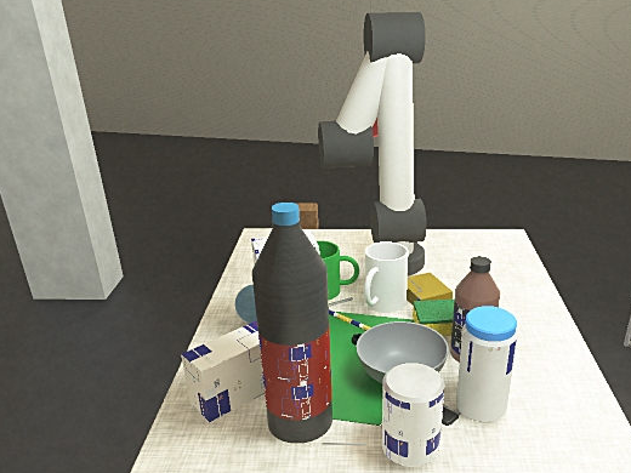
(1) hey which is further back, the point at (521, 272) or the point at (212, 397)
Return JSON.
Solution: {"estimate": "point at (521, 272)"}
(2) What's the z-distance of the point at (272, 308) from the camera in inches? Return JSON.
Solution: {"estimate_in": 26.8}
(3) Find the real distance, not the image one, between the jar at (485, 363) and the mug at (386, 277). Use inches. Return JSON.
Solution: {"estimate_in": 12.2}
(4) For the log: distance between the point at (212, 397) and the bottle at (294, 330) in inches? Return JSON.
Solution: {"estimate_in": 7.4}
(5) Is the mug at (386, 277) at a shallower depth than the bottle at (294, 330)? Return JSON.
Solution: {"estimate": false}
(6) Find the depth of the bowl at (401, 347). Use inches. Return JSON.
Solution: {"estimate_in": 36.0}
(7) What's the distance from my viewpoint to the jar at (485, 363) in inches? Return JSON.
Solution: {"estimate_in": 28.8}
